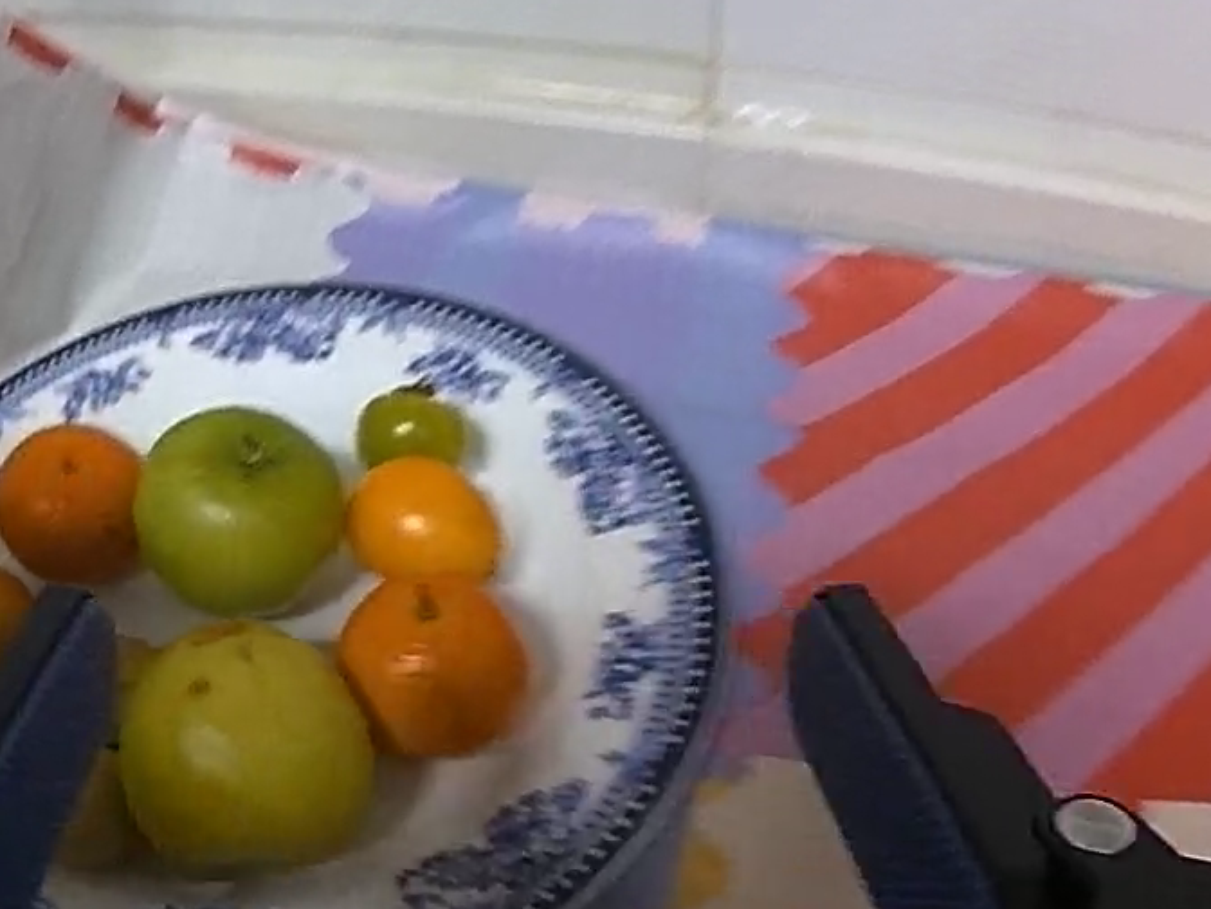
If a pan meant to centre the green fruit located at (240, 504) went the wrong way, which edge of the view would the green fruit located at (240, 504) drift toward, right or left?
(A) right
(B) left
B
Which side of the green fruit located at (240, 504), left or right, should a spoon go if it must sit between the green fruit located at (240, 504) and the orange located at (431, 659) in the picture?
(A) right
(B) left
A
